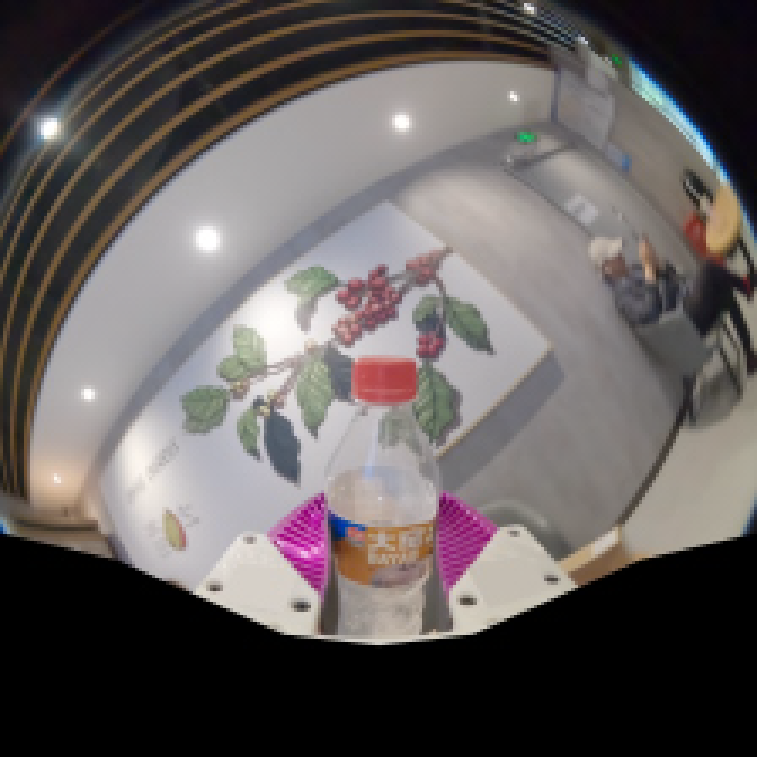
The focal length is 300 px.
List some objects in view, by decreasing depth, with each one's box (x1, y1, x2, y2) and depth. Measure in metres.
- coffee plant wall picture: [182, 247, 493, 483], 1.317 m
- white cap: [588, 237, 625, 267], 1.163 m
- gray chair: [477, 500, 571, 561], 0.884 m

